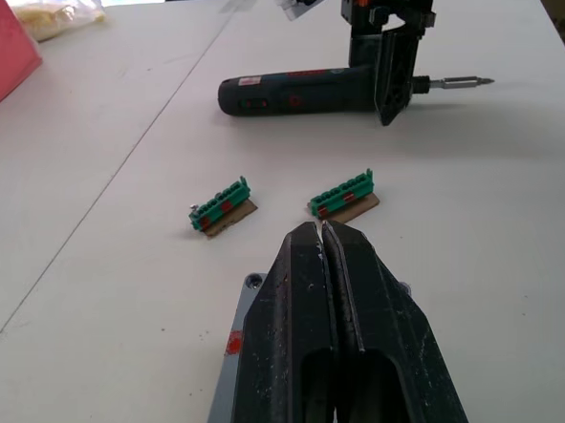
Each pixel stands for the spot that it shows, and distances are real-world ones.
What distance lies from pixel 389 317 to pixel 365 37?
11.21 inches

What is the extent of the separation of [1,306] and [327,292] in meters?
0.28

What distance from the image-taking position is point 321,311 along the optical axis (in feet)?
0.21

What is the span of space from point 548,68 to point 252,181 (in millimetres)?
306

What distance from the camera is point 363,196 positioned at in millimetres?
266

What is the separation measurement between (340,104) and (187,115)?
0.507ft

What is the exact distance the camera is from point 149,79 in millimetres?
443

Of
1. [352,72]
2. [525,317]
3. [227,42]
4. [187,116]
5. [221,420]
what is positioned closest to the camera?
[221,420]

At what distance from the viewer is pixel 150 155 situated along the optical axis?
0.34 meters

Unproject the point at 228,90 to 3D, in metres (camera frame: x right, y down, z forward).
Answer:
(-0.051, -0.113, 0.349)

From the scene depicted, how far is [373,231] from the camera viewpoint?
252mm

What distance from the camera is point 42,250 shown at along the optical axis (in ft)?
0.93

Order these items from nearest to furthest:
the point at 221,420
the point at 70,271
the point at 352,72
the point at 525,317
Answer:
the point at 221,420, the point at 525,317, the point at 70,271, the point at 352,72

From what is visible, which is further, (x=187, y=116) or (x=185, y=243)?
(x=187, y=116)

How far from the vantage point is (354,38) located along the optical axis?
30.0 centimetres

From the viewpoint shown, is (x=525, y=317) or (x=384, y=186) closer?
(x=525, y=317)

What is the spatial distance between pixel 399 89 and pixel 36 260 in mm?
305

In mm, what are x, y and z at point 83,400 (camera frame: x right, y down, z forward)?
(-106, 101, 202)

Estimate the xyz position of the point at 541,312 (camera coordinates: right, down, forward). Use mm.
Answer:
(137, 54, 199)

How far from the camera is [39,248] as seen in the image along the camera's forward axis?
0.932 feet

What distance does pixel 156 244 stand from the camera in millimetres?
270

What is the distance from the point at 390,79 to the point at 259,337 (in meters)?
0.27

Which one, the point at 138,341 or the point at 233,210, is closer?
the point at 138,341
